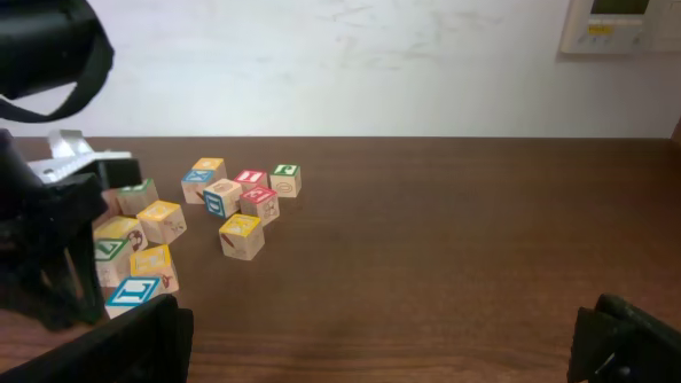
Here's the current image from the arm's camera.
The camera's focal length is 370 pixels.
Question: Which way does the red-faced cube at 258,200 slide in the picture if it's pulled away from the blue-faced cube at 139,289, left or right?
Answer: right

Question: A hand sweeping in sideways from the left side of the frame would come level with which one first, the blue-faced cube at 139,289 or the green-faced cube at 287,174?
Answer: the blue-faced cube

